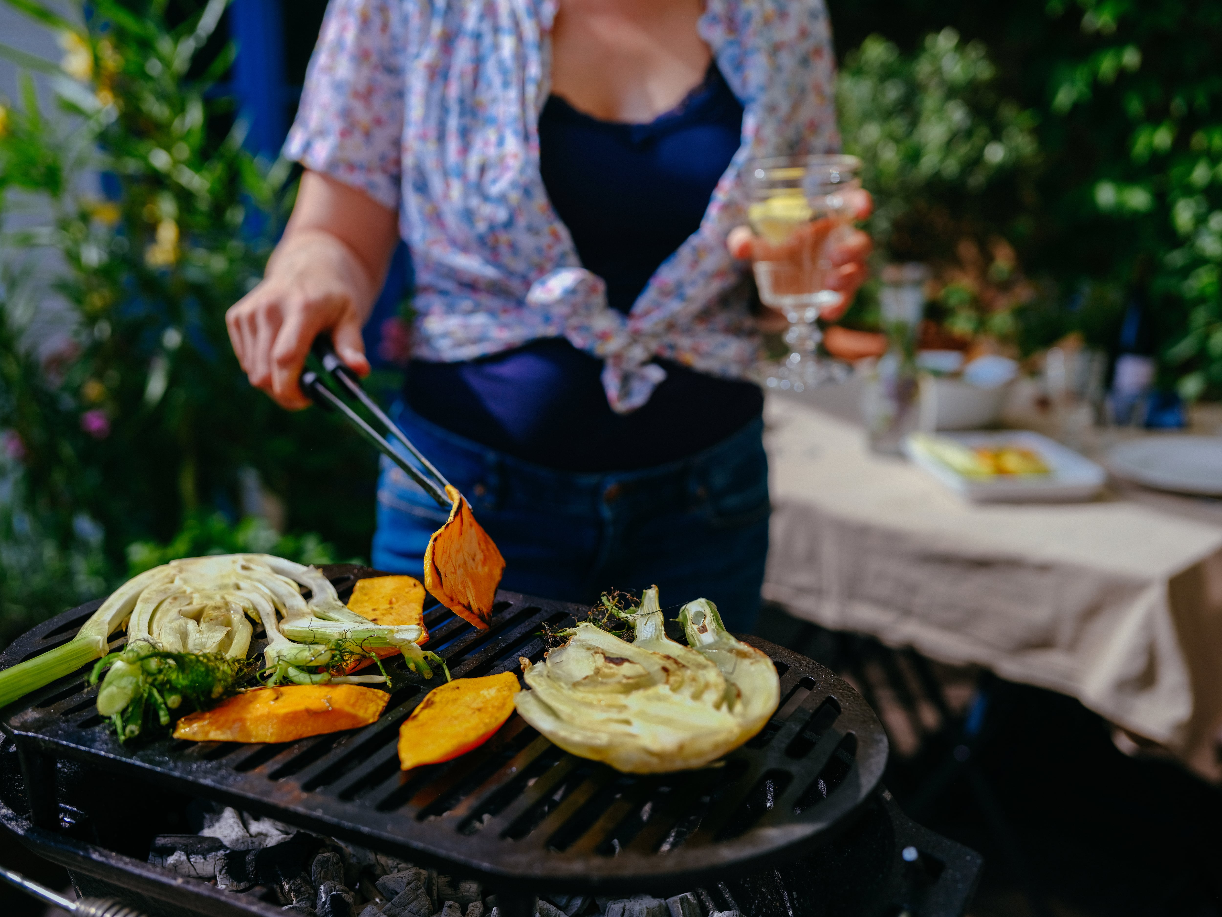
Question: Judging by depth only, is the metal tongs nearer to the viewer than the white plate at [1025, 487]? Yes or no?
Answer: Yes

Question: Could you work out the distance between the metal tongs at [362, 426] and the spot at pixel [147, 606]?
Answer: 0.18 meters

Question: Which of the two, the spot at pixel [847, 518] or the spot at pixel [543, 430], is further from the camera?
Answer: The spot at pixel [847, 518]

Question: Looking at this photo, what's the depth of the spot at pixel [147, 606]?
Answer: 0.90 meters

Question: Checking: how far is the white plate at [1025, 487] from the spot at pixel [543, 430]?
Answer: 0.68 meters

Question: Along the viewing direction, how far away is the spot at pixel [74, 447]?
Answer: 2.08 meters

